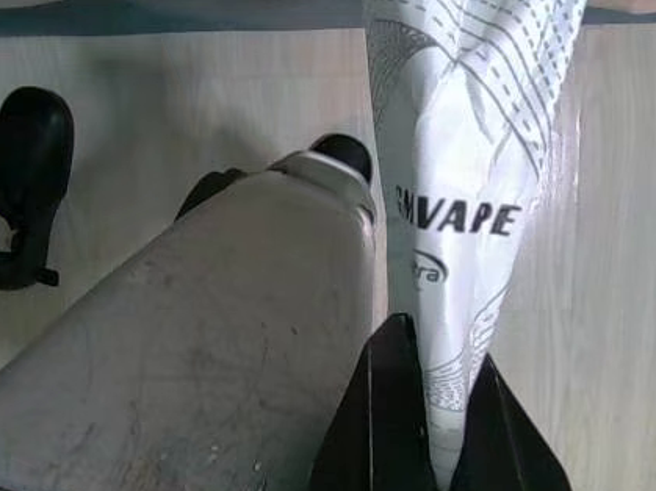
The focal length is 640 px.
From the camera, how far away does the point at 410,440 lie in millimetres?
70

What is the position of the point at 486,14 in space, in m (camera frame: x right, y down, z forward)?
(0.018, -0.026, 0.070)

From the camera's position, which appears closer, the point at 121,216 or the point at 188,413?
the point at 188,413

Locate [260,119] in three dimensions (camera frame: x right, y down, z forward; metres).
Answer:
(-0.064, -0.120, 0.612)

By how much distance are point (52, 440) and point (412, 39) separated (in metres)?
0.076

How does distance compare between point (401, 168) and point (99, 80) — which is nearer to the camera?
point (401, 168)

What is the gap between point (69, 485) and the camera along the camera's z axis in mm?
90

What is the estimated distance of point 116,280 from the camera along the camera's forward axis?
0.119 meters

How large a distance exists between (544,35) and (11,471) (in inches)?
3.55

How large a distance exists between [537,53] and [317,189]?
0.199 m

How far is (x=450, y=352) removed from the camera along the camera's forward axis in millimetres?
70

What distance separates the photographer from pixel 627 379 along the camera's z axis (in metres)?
0.675

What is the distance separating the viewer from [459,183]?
0.066m

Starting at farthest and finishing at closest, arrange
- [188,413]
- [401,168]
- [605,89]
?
1. [605,89]
2. [188,413]
3. [401,168]

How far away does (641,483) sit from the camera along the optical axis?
2.290 feet

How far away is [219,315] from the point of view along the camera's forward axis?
13.0cm

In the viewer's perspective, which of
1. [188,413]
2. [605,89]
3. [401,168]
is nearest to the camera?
[401,168]

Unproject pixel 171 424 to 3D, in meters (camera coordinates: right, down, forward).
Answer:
(-0.025, 0.029, 0.103)

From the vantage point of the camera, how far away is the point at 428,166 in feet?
0.218

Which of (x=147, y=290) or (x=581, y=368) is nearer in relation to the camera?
(x=147, y=290)

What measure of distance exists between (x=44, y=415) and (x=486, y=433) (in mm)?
67

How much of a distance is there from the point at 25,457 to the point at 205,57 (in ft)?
1.834

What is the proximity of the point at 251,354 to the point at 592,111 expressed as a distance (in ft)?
1.926
